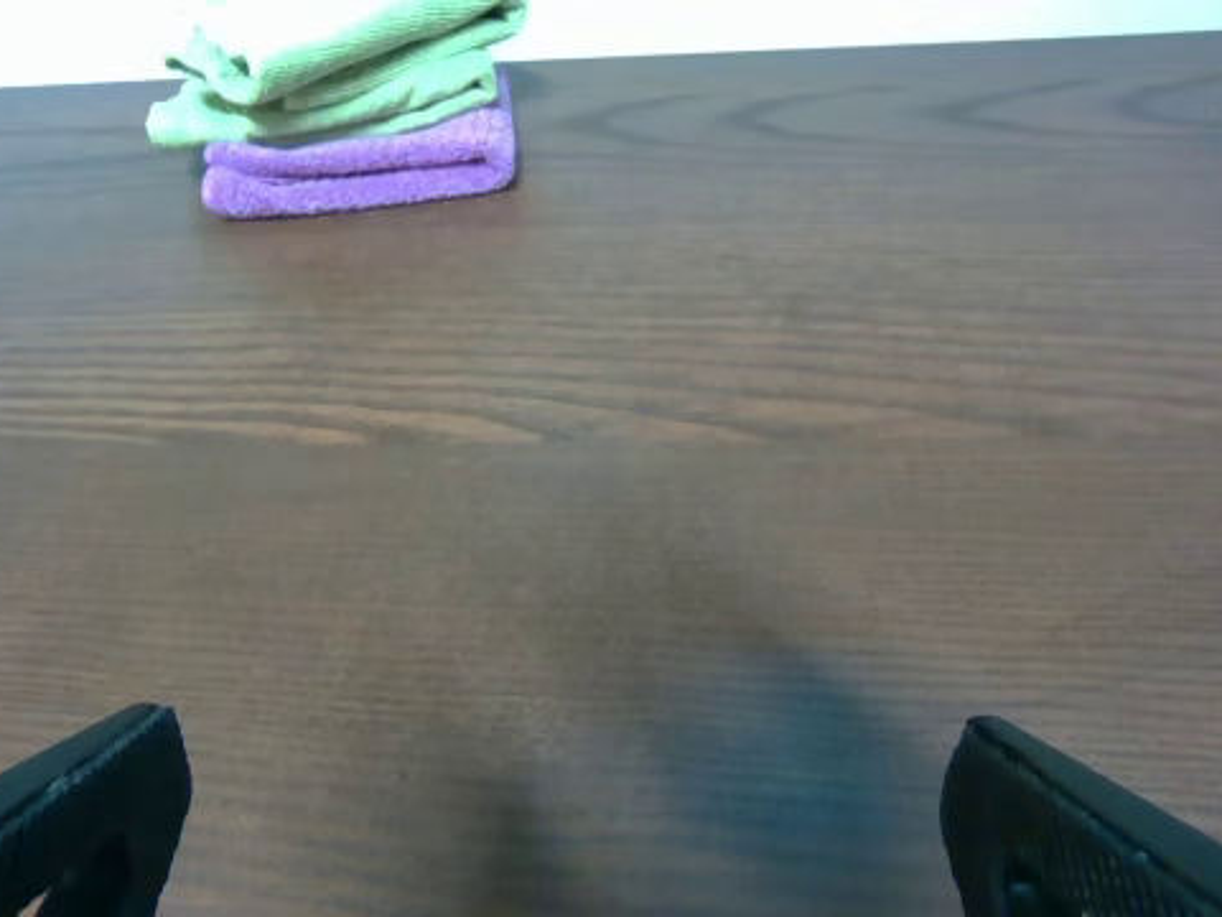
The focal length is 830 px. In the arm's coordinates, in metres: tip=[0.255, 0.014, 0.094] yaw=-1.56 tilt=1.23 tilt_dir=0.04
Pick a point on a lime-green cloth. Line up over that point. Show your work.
Lime-green cloth: pixel (316, 67)
Going straight down, the gripper lands: below the image
Error right in the image ≈ -0.113 m
Error up in the image ≈ 0.344 m
Image right, in the arm's axes = (cos(yaw), sin(yaw)) = (cos(-1.56), sin(-1.56)) = (0.011, -1.000)
Image up, in the arm's axes = (-sin(yaw), cos(yaw)) = (1.000, 0.011)
Move = error right × image right + error up × image up = -0.113 × (0.011, -1.000) + 0.344 × (1.000, 0.011) = (0.343, 0.117) m
New position = tip + move = (0.255, 0.014) + (0.343, 0.117) = (0.598, 0.131) m
Length of the move = √(0.343² + 0.117²) = 0.362 m
Lined up already (within 0.02 m)? 0.362 ≥ 0.02, so no
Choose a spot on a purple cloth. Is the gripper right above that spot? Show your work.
Purple cloth: pixel (446, 161)
Going straight down, the gripper lands: below the image
Error right in the image ≈ -0.061 m
Error up in the image ≈ 0.344 m
Image right, in the arm's axes = (cos(yaw), sin(yaw)) = (cos(-1.56), sin(-1.56)) = (0.011, -1.000)
Image up, in the arm's axes = (-sin(yaw), cos(yaw)) = (1.000, 0.011)
Move = error right × image right + error up × image up = -0.061 × (0.011, -1.000) + 0.344 × (1.000, 0.011) = (0.343, 0.065) m
New position = tip + move = (0.255, 0.014) + (0.343, 0.065) = (0.598, 0.079) m
Length of the move = √(0.343² + 0.065²) = 0.349 m
Lined up (within 0.02 m)? 0.349 ≥ 0.02, so no
